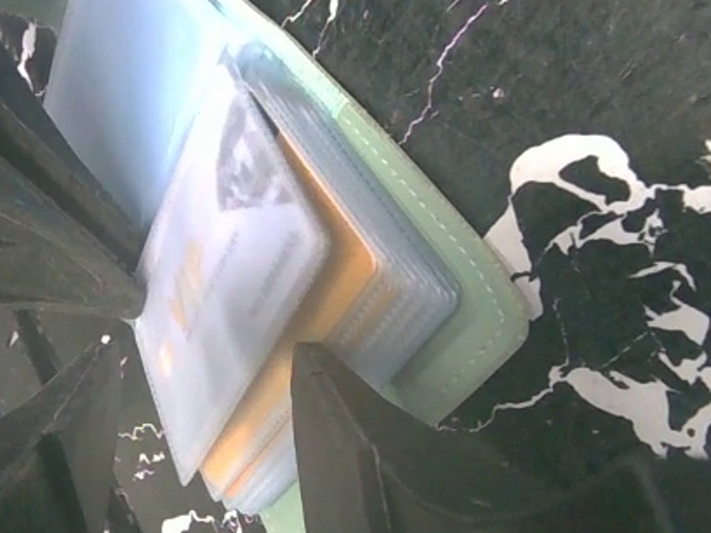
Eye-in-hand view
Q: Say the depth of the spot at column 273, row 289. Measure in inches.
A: 5.9 inches or so.
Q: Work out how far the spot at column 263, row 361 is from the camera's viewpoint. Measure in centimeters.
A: Somewhere near 15.7 centimeters.
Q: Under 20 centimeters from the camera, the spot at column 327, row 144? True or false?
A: True
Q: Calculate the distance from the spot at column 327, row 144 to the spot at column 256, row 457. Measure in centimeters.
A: Around 7.3 centimeters.
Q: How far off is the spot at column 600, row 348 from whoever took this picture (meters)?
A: Roughly 0.133 meters.
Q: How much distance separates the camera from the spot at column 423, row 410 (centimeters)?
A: Somewhere near 15.6 centimeters.
